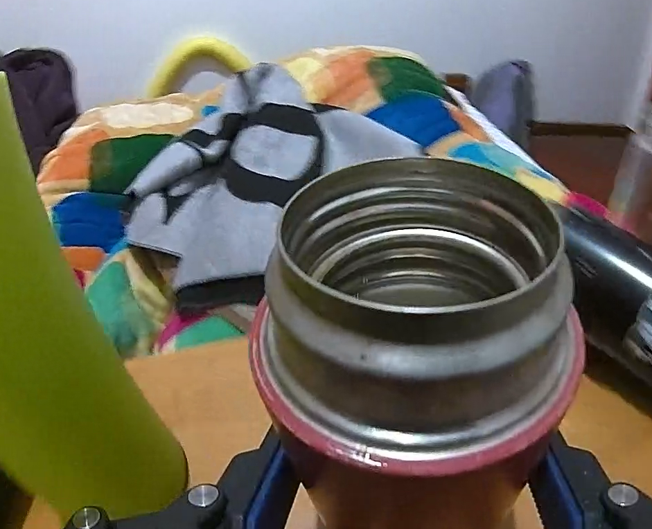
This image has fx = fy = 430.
* **farther from viewpoint the red insulated cup at (415, 480) vs point (91, 471):** Point (91, 471)
* **measured depth of point (121, 394):** 125 mm
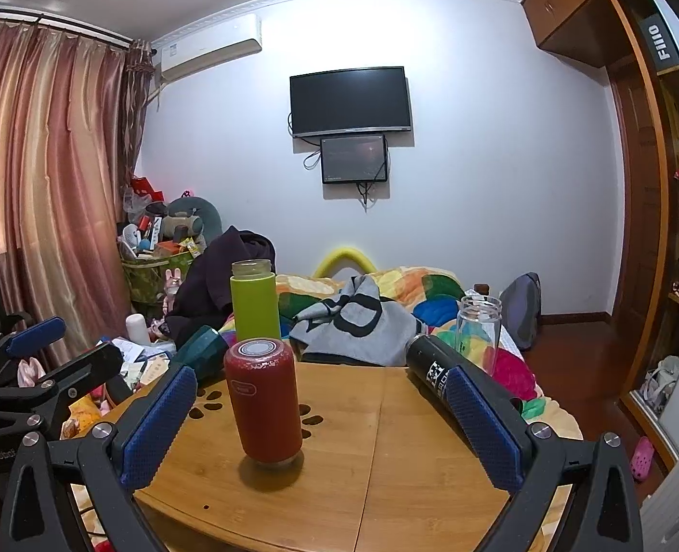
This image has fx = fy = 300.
* **farther from viewpoint point (241, 449) vs point (178, 50):** Point (178, 50)
* **measured depth of point (375, 337):** 644 mm
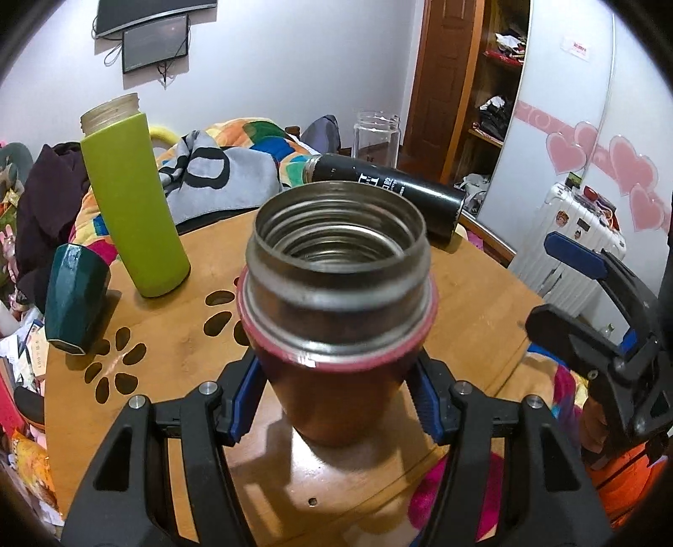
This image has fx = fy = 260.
* **farther from viewpoint the green bottle at (134, 202) vs the wooden table at (475, 303):** The wooden table
* **measured depth of the red thermos cup at (336, 358):** 56 mm
